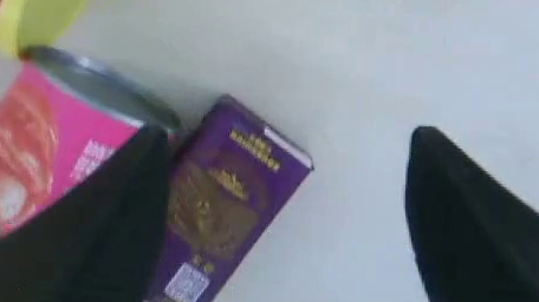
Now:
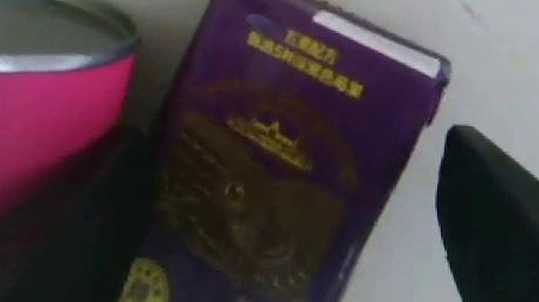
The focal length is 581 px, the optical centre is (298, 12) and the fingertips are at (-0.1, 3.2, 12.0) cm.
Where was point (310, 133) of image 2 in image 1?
[250, 182]
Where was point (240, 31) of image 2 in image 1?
[228, 129]
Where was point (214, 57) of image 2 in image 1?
[214, 138]
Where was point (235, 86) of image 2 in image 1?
[216, 154]
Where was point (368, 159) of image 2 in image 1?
[270, 200]
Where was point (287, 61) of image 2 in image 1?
[247, 149]
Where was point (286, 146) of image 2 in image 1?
[237, 187]
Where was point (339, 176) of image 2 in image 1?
[258, 204]
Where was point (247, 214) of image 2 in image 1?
[208, 216]
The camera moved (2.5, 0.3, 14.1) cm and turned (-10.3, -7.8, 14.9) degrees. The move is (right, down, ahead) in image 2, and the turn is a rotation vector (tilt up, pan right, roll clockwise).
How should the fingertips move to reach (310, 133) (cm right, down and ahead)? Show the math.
In image 1: (250, 182)
Lens distortion: small
With the camera's turn undone = (250, 182) rotated by (10.3, 7.8, -14.9) degrees = (359, 71)
Parallax in y = 71 - 133 = -62 px
Pixels from centre = 71 - 12 = 59 px
Depth = (focal length * move down - pixels from centre * move ahead) / parallax = (581 * 0.3 - 59 * 14.1) / (-62) = (174.3 - 831.9) / (-62) = -657.6 / (-62) = 10.6 cm
Right of the camera = (x - centre x) * depth / focal length = (310 - 298) * 10.6 / 581 = 0.2 cm
Down from the camera = (y - centre y) * depth / focal length = (133 - 12) * 10.6 / 581 = 2.2 cm
From the fingertips = (right, down, depth) - fingertips = (0.2, 2.2, 10.6) - (-0.1, 3.2, 12.0) = (0.3, -1.0, -1.4) cm
Would closing now pinch that exact spot? maybe
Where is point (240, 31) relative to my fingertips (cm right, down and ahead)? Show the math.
In image 1: (228, 129)
Lens distortion: small
With the camera's turn undone = (228, 129) rotated by (10.3, 7.8, -14.9) degrees = (326, 27)
Parallax in x = 326 - 240 = 86 px
Pixels from centre = 326 - 298 = 28 px
Depth = (focal length * move right - pixels from centre * move ahead) / parallax = (581 * 2.5 - 28 * 14.1) / 86 = (1452.5 - 394.8) / 86 = 1057.7 / 86 = 12.3 cm
Right of the camera = (x - centre x) * depth / focal length = (240 - 298) * 12.3 / 581 = -1.2 cm
Down from the camera = (y - centre y) * depth / focal length = (31 - 12) * 12.3 / 581 = 0.4 cm
From the fingertips = (right, down, depth) - fingertips = (-1.2, 0.4, 12.3) - (-0.1, 3.2, 12.0) = (-1.1, -2.8, 0.3) cm
Would closing now pinch that exact spot? no
